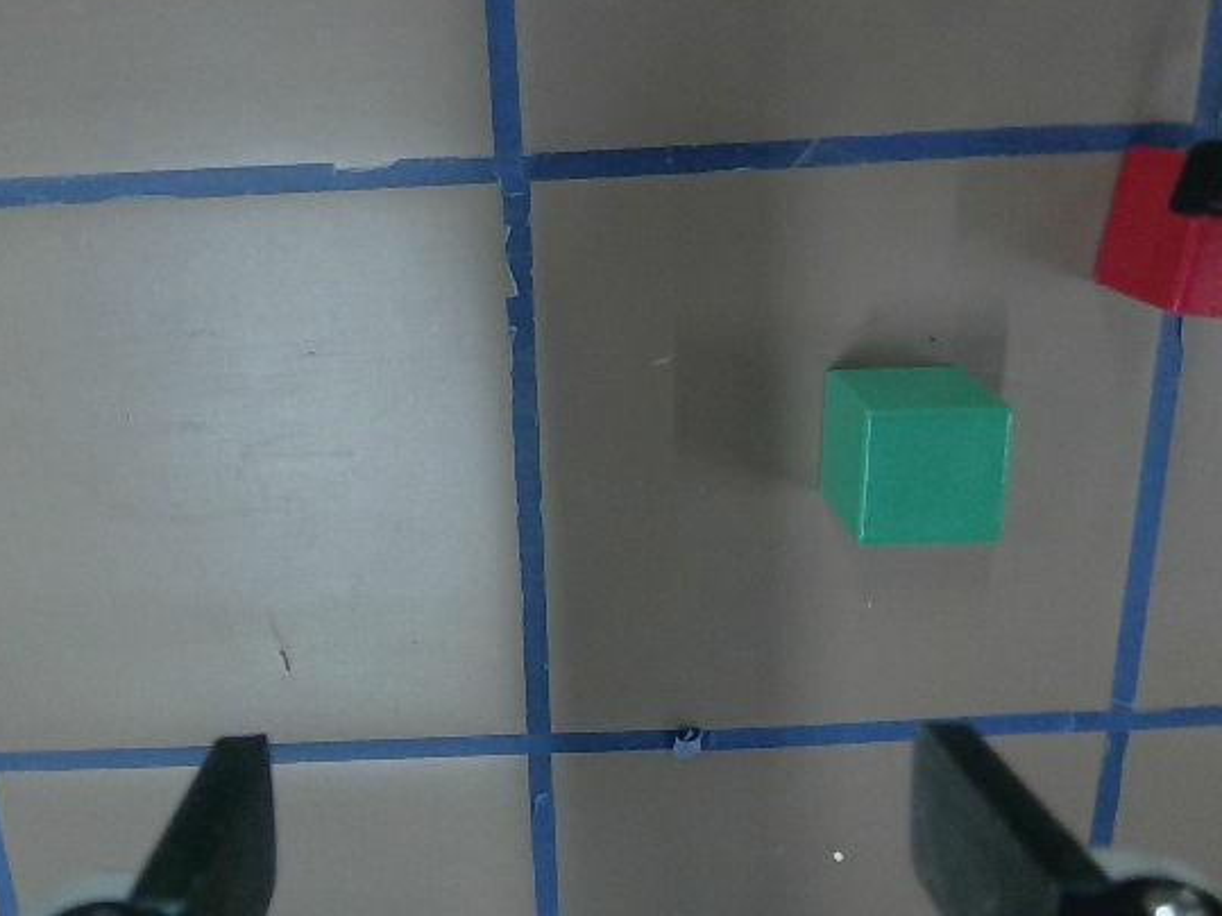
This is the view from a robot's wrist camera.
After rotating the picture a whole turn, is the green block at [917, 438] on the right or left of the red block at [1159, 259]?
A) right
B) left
B
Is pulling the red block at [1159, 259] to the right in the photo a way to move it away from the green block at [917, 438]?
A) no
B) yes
B
